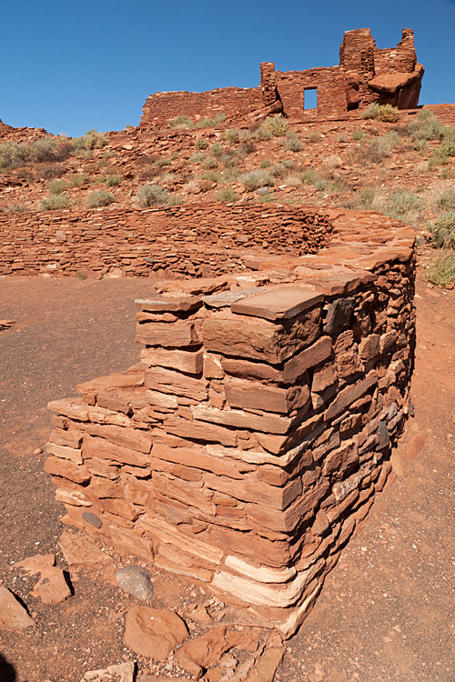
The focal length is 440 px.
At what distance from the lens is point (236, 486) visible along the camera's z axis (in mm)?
2736

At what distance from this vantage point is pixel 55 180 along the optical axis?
1761 centimetres

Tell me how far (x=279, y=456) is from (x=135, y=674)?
4.75 feet

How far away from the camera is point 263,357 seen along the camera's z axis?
2.39 meters

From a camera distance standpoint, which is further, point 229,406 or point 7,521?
point 7,521

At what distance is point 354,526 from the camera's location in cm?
355

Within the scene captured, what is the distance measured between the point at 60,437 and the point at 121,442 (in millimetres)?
696

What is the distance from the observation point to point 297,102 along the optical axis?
62.6 feet

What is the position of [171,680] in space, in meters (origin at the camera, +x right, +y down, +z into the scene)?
(-0.30, 1.84, 2.38)

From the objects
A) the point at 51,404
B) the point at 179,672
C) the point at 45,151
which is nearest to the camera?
the point at 179,672

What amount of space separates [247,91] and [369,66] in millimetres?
5767

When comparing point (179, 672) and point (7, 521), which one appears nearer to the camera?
point (179, 672)

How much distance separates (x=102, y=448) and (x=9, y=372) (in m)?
4.01

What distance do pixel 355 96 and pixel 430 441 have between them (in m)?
17.8

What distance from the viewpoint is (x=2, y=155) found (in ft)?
64.6

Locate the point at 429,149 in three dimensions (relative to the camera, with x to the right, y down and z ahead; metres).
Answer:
(6.51, -6.19, 14.16)

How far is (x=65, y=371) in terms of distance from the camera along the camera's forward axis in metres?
6.54

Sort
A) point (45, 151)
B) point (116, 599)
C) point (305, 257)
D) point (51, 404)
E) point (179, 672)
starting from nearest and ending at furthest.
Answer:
1. point (179, 672)
2. point (116, 599)
3. point (51, 404)
4. point (305, 257)
5. point (45, 151)

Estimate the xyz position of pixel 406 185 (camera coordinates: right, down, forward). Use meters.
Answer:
(5.01, -4.35, 12.30)

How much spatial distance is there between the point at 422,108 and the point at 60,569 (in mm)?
19799

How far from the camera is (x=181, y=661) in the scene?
247cm

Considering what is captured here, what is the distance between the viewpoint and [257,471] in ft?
8.66

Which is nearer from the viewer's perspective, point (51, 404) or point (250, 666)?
point (250, 666)
